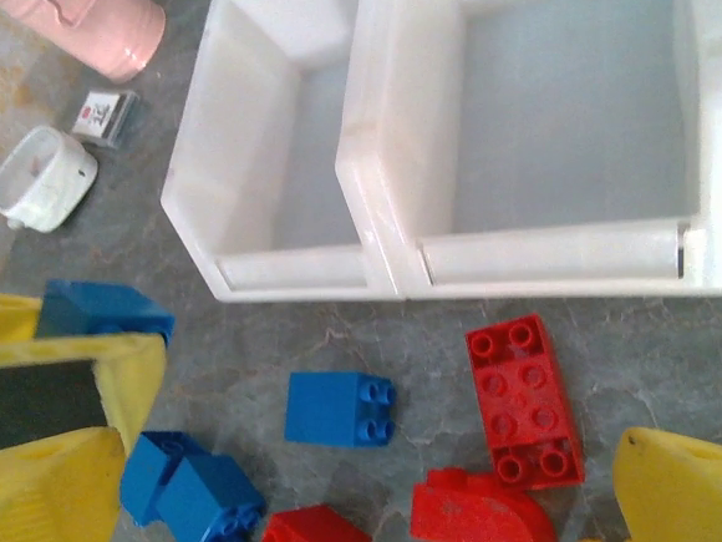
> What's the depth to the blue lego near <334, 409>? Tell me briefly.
It's 21.6 cm away.
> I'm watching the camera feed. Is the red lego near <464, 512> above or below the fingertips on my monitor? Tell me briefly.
In the image, the red lego near <464, 512> is below the fingertips.
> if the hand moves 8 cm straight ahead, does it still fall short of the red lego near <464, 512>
Nope
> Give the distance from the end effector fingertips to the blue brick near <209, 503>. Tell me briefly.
Approximately 18.0 cm.
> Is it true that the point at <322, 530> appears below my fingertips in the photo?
Yep.
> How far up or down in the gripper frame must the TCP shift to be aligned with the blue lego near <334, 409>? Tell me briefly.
Shift 7.8 cm down.
